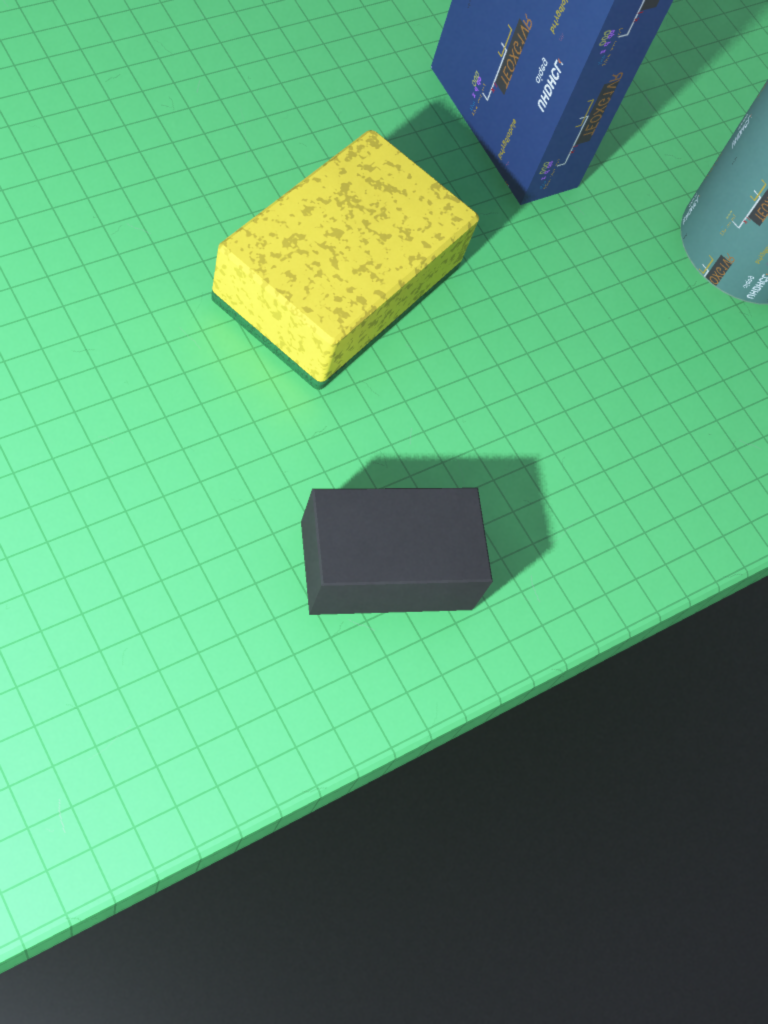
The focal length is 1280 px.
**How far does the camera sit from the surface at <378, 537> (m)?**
I'd say 0.51 m.

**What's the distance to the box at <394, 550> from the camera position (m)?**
I'd say 0.51 m.

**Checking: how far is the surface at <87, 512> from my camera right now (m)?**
Close to 0.52 m.

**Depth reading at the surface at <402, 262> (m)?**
0.56 m.

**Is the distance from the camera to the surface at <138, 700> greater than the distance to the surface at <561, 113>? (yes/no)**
No.

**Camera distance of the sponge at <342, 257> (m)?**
Its depth is about 0.55 m.

